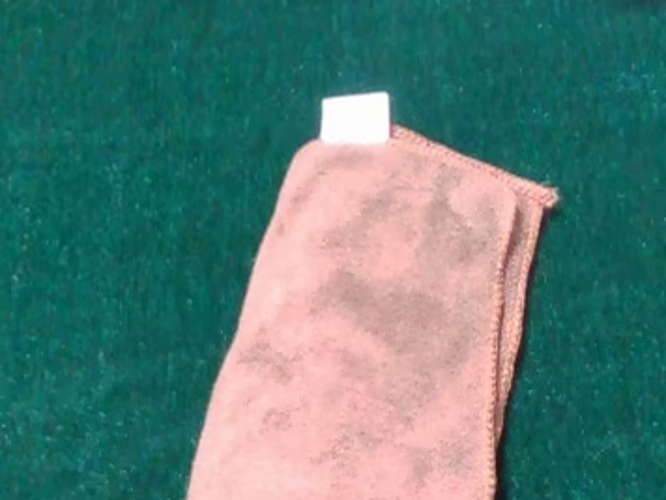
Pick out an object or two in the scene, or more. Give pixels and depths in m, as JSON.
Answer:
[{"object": "folded orange towel", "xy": [371, 369], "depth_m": 0.373}]

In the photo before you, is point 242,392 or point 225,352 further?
point 225,352

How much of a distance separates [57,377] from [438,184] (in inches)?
5.97

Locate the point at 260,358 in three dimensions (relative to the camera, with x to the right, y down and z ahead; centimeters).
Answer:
(-2.4, 3.6, 37.5)

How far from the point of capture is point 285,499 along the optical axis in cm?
33.8

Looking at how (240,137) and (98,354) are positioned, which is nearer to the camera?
(98,354)

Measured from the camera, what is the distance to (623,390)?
399mm

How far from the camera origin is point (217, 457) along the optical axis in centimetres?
35.4

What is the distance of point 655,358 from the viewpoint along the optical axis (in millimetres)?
406

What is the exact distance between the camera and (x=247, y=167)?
45.1cm

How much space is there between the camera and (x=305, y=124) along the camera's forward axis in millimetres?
462

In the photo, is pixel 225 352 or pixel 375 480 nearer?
pixel 375 480

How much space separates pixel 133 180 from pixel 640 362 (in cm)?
20.4

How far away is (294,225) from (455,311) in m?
0.065

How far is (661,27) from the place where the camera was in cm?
48.9

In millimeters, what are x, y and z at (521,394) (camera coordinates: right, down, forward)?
(66, 51, 399)

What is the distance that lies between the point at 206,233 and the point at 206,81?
75 millimetres

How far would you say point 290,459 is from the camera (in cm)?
34.8
